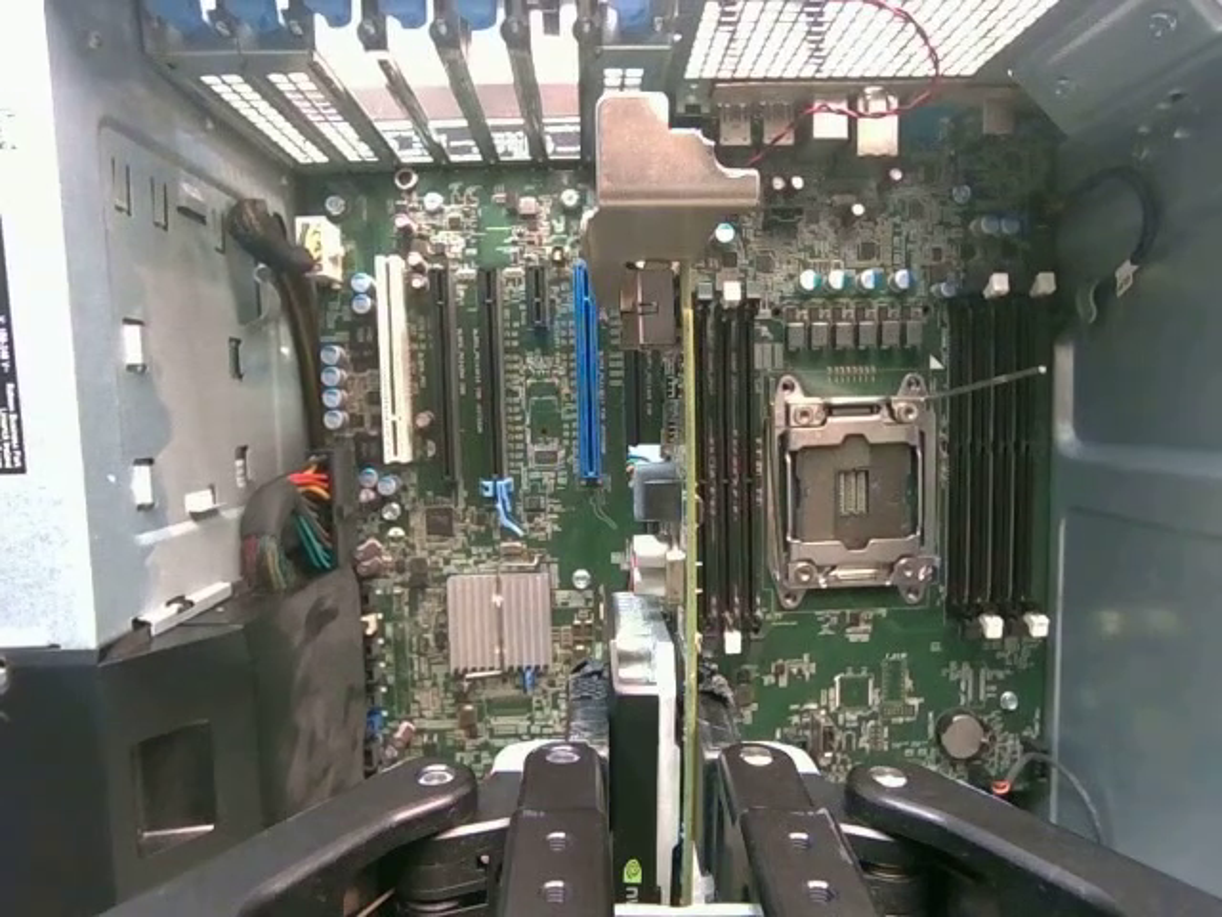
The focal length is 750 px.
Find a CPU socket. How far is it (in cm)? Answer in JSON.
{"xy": [850, 459], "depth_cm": 33.1}
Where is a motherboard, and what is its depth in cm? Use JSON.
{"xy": [506, 405], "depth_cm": 32.7}
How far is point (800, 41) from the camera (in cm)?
25.5
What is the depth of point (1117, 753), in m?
0.30
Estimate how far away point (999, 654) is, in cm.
34.2
